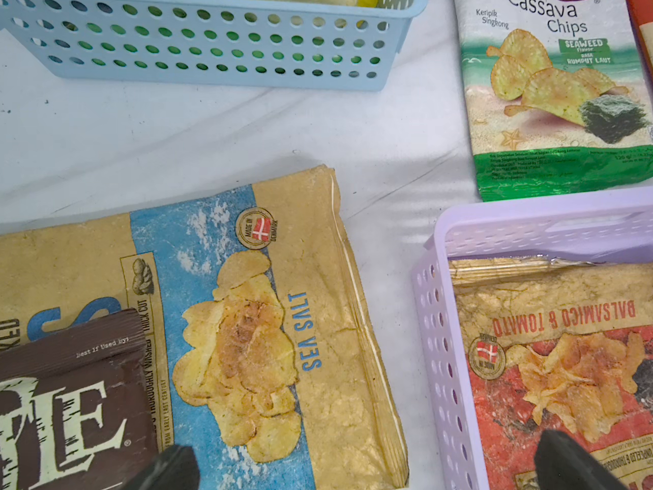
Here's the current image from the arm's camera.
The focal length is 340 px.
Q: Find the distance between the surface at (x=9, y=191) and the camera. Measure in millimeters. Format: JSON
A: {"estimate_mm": 260}
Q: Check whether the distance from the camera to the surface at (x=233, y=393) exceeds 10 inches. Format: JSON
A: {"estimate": false}
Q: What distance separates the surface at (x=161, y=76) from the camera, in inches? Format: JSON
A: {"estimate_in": 11}
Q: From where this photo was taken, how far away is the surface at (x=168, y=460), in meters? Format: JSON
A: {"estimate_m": 0.08}
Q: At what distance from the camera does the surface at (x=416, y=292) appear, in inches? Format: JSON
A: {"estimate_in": 10}
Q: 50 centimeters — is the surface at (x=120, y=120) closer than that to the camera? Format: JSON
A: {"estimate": true}
